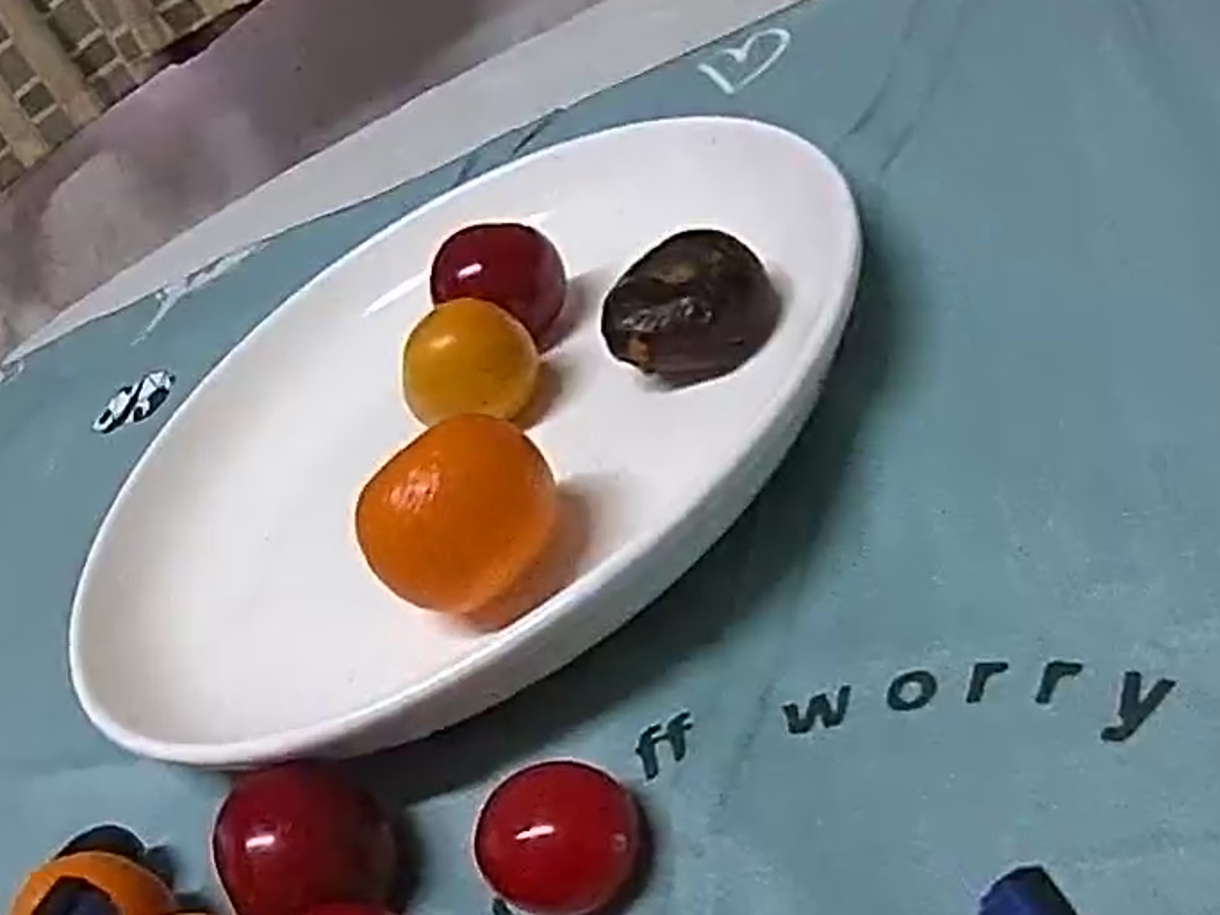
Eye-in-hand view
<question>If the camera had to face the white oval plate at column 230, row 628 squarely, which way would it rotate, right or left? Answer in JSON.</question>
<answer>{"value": "left"}</answer>
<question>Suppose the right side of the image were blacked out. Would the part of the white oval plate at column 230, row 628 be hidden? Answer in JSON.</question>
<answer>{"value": "no"}</answer>
